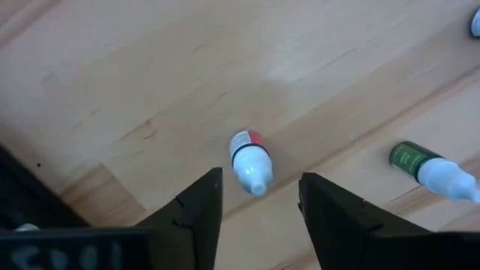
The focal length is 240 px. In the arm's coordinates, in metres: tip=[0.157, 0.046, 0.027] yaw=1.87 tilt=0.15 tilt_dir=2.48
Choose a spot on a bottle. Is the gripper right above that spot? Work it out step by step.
Bottle: pixel (250, 160)
Going straight down, the gripper lands at: (264, 179)
Offset right in the picture ≈ -0.007 m
Offset up in the picture ≈ 0.009 m
Picture right, in the arm's axes = (cos(yaw), sin(yaw)) = (cos(1.87), sin(1.87)) = (-0.295, 0.956)
Picture up, in the arm's axes = (-sin(yaw), cos(yaw)) = (-0.956, -0.295)
Move = offset right · picture right + offset up · picture up = -0.007 · (-0.295, 0.956) + 0.009 · (-0.956, -0.295) = (-0.007, -0.009) m
Goal = tip + move = (0.157, 0.046) + (-0.007, -0.009) = (0.150, 0.037) m
Distance to move = √((-0.007)² + (-0.009)²) = 0.011 m
Lined up (within 0.02 m)? 0.011 < 0.02, so yes
